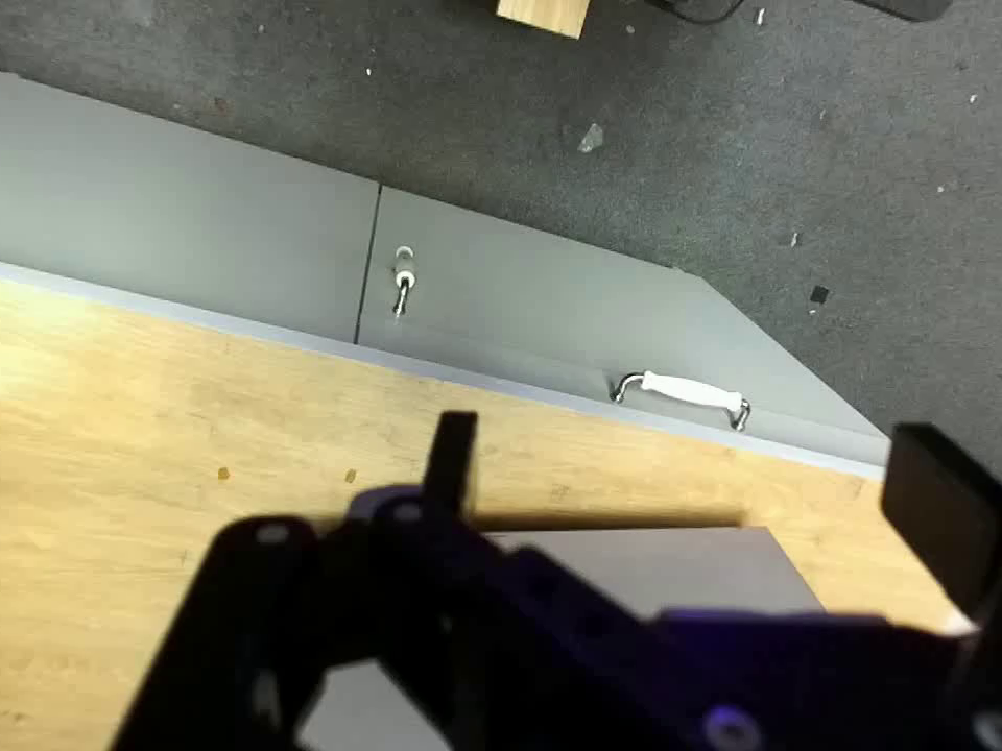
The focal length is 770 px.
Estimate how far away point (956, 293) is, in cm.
173.9
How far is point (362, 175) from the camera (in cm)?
145.5
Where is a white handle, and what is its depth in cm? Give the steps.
Position in the image: (691, 392)
Opposite edges: (616, 382), (751, 413)
Apparent size = √((751 - 616)² + (413 - 382)²) = 139 px
Real size ≈ 14.0 cm
Distance from the camera = focal length × real size / apparent size = 770 × 14.0 / 139 = 77.6 cm
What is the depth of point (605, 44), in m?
1.425
